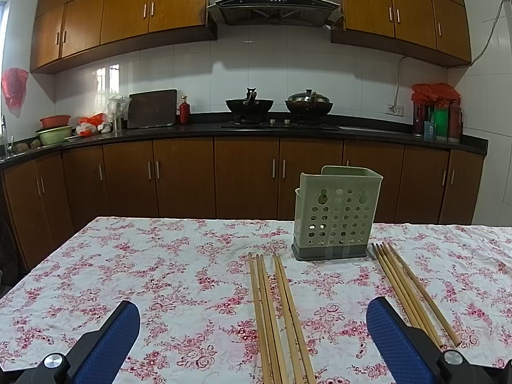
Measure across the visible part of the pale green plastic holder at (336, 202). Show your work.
Actual size ≈ 15.7 cm
Opposite edges: (334, 258), (340, 166)
Apparent size = √((340 − 334)² + (258 − 166)²) = 92 px
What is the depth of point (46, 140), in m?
1.73
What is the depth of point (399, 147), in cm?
148.7
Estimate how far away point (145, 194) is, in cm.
165.8
